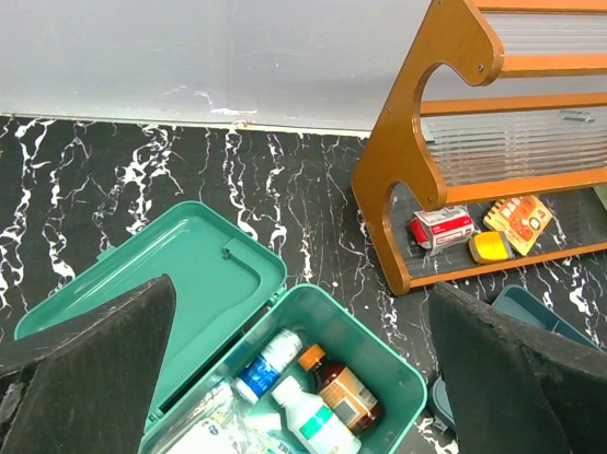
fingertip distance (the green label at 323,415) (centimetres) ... 31.6
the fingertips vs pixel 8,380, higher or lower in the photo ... higher
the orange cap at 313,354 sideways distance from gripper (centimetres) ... right: 1.1
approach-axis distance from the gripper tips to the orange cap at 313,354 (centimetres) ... 11.8
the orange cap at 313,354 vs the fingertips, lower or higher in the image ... lower
